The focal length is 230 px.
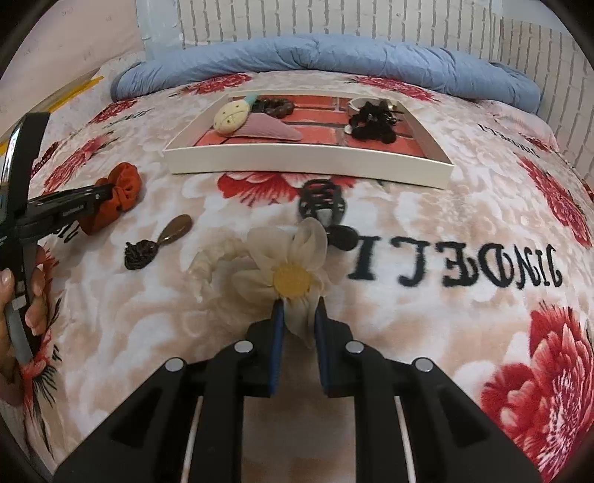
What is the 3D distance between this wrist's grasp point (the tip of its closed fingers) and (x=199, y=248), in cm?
9.5

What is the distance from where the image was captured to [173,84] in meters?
0.67

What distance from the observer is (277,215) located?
193mm

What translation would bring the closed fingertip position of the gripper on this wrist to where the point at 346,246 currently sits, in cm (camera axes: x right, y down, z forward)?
(3.4, -3.5, 3.6)

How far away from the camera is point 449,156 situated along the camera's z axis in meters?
0.26

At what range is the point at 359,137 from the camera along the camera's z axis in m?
0.27

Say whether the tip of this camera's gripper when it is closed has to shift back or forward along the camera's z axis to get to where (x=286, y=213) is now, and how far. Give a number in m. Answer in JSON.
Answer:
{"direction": "forward", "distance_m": 0.066}

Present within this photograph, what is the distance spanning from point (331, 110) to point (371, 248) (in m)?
0.30

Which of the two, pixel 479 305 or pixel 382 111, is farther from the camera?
pixel 382 111

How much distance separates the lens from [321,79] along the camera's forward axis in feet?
1.72

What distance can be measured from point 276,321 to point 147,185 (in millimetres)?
248

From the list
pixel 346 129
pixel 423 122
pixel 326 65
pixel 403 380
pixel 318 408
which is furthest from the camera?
pixel 326 65

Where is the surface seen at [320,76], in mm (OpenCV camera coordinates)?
(67, -507, 558)

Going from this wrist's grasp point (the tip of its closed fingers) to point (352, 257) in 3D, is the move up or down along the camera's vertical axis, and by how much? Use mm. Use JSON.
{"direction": "up", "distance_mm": 27}

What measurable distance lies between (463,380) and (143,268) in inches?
9.77

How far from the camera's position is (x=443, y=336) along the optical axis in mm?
118

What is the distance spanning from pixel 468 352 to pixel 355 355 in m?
0.10

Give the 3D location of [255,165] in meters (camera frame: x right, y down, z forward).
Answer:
(-0.043, -0.081, 0.223)

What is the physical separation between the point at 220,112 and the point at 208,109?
0.06 metres

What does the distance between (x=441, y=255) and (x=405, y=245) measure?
3.4 centimetres

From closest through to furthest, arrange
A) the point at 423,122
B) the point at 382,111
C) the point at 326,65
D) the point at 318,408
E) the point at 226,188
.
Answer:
the point at 318,408 → the point at 226,188 → the point at 382,111 → the point at 423,122 → the point at 326,65

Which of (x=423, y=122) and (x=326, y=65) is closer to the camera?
(x=423, y=122)

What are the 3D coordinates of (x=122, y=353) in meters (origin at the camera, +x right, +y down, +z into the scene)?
(-0.120, 0.075, 0.109)

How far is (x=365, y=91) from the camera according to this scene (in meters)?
0.44

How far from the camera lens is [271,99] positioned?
1.169 ft

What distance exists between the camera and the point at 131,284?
14.7 centimetres

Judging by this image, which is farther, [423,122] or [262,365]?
[423,122]
